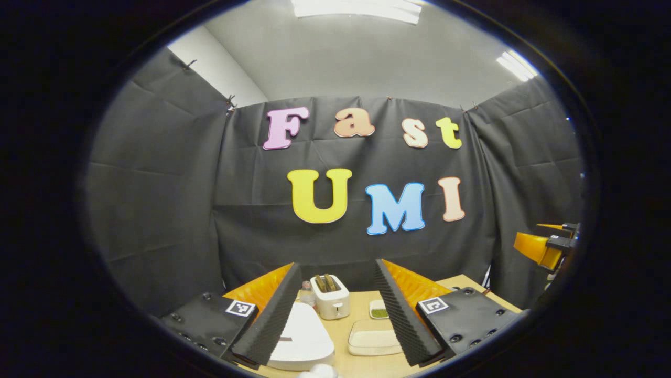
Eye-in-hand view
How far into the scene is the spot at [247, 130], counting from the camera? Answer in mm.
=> 1004 millimeters
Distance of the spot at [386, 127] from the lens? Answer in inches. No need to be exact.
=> 40 inches
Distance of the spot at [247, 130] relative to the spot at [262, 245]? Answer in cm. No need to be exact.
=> 89 centimeters
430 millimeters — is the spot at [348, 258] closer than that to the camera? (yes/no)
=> no
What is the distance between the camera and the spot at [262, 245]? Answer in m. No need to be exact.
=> 0.89 meters
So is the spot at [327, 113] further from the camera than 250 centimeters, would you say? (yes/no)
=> no
